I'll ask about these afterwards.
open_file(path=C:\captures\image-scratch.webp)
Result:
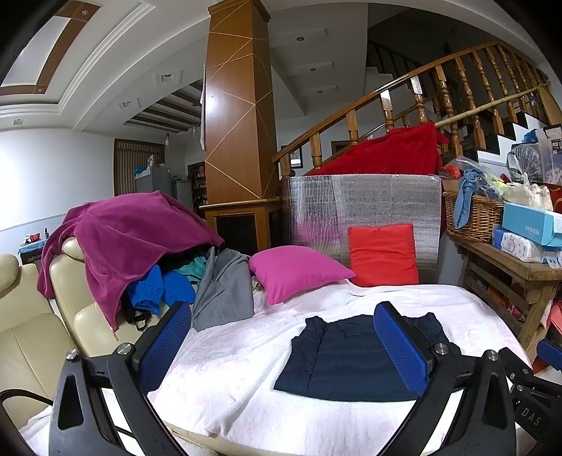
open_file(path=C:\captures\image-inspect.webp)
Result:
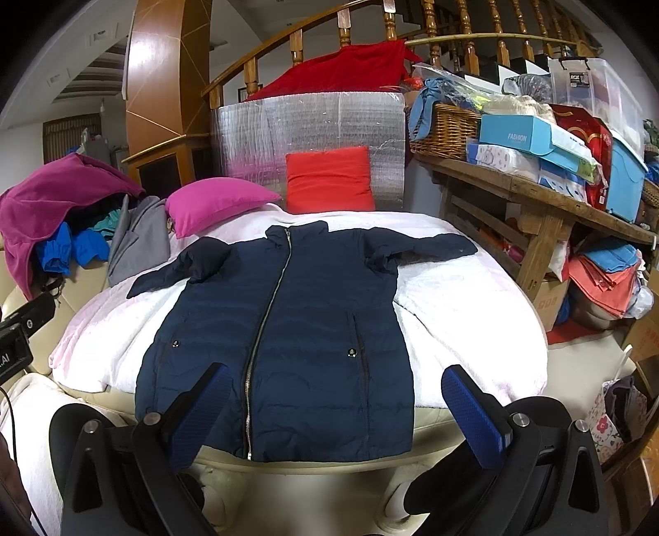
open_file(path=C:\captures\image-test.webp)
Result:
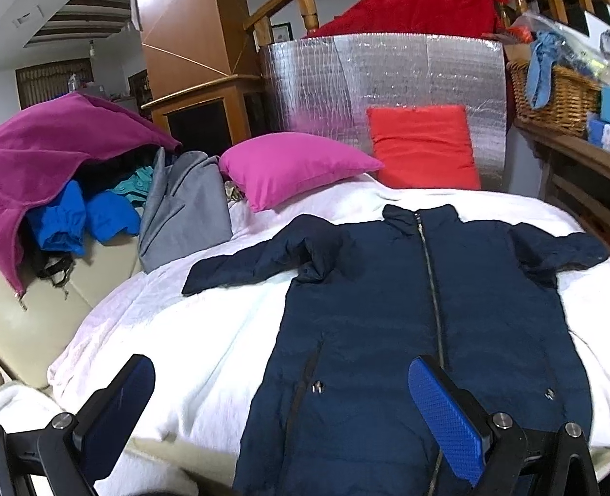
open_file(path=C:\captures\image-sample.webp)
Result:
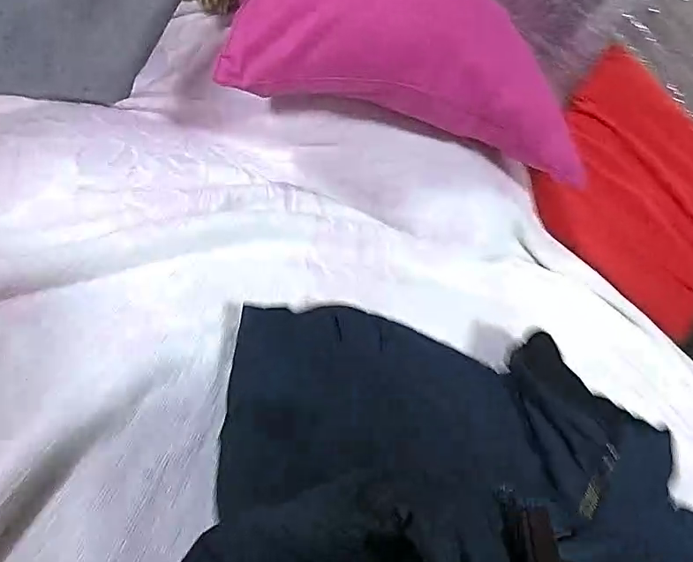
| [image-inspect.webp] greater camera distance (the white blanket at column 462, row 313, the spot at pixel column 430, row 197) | the spot at pixel column 430, row 197 |
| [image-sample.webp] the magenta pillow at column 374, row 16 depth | 40.5 cm |
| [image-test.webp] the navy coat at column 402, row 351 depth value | 37.6 cm |
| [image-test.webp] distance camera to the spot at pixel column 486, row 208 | 78.0 cm |
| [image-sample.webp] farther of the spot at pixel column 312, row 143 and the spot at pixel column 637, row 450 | the spot at pixel column 312, row 143 |
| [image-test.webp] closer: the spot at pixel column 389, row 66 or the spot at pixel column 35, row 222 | the spot at pixel column 35, row 222 |
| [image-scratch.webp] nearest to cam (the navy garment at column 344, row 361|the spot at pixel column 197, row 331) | the navy garment at column 344, row 361 |
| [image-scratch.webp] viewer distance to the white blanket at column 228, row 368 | 55.5 cm |
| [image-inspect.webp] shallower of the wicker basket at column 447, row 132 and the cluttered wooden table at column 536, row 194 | the cluttered wooden table |
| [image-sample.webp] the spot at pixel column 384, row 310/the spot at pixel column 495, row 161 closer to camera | the spot at pixel column 384, row 310 |
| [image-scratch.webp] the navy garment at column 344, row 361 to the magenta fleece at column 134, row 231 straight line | 80.9 cm |
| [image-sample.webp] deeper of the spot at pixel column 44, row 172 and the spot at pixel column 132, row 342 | the spot at pixel column 44, row 172 |
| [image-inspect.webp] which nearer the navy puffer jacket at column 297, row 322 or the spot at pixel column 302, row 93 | the navy puffer jacket at column 297, row 322 |
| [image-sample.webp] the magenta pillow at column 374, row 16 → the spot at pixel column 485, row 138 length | 19.2 cm |
